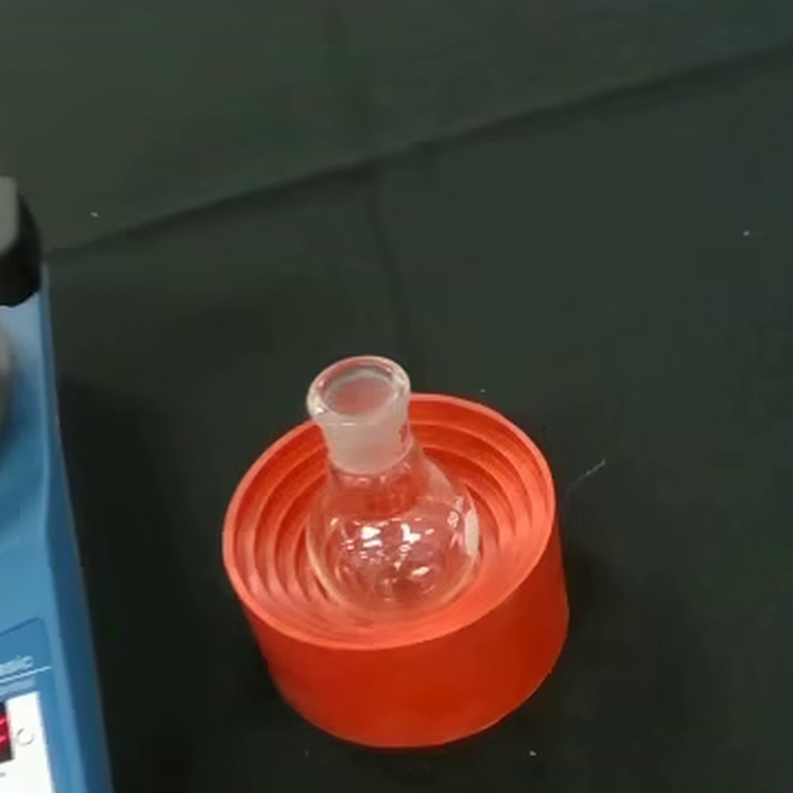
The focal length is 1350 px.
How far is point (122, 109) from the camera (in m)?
0.64
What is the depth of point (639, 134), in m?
0.54
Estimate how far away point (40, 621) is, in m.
0.37
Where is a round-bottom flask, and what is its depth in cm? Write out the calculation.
Pixel: (390, 503)
Opposite edges: (320, 490), (466, 490)
Size in the image = 466 − 320 = 146 px
Physical size ≈ 4.0 cm
Depth = focal length × physical size ÷ size in the image = 1350 × 4.0 ÷ 146 = 37.0 cm
